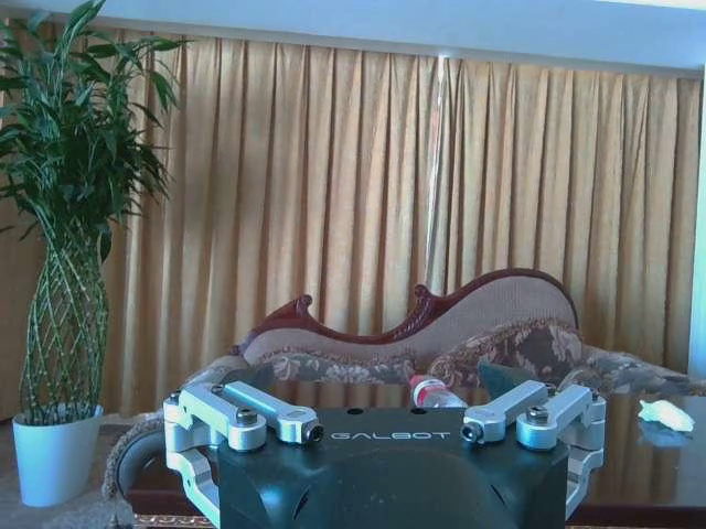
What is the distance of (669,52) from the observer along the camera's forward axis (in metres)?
2.333

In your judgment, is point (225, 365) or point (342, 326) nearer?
point (225, 365)

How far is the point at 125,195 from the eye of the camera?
205.9cm

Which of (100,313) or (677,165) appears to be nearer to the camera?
(100,313)

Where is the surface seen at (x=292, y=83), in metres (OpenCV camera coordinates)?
(-0.371, -1.126, 2.604)

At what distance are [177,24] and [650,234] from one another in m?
3.174

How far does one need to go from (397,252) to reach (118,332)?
1.722 meters

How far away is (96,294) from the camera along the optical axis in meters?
1.923

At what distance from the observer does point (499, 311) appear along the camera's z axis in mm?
2082

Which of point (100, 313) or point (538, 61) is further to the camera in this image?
point (538, 61)

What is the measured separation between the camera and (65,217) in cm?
182.9

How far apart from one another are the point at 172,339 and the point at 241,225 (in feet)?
2.610

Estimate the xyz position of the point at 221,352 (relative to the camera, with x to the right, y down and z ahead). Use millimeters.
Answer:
(-808, 498, 2627)

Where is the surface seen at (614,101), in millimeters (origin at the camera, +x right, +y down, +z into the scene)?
(1680, -1086, 2778)

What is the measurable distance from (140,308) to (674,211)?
133.47 inches

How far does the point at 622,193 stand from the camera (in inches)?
109.97

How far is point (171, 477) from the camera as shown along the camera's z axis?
0.485 m

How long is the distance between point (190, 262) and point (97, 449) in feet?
3.607

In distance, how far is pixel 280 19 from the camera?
2.296m

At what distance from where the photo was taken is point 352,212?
2636mm

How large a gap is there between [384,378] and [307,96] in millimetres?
1747
